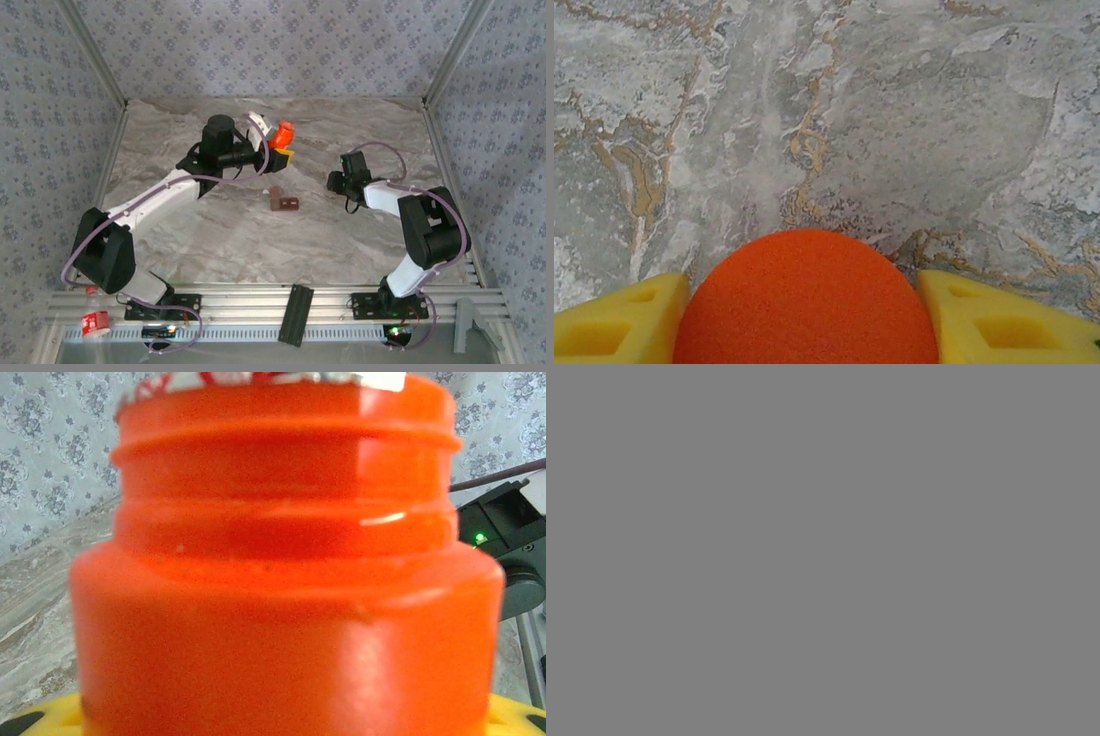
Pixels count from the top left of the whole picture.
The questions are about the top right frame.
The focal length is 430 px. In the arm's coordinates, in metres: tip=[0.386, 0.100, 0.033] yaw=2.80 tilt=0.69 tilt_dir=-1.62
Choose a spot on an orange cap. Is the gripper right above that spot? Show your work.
Orange cap: pixel (807, 331)
Where the gripper would land: (801, 296)
Error right in the image ≈ 0.005 m
Error up in the image ≈ -0.004 m
Image right, in the arm's axes = (cos(yaw), sin(yaw)) = (cos(2.80), sin(2.80)) = (-0.942, 0.335)
Image up, in the arm's axes = (-sin(yaw), cos(yaw)) = (-0.335, -0.942)
Move = error right * image right + error up * image up = 0.005 * (-0.942, 0.335) + (-0.004) * (-0.335, -0.942) = (-0.003, 0.005) m
Goal = tip + move = (0.386, 0.100) + (-0.003, 0.005) = (0.383, 0.105) m
Distance to move = sqrt((-0.003)^2 + 0.005^2) = 0.006 m
Lined up (within 0.02 m)? 0.006 < 0.02, so yes
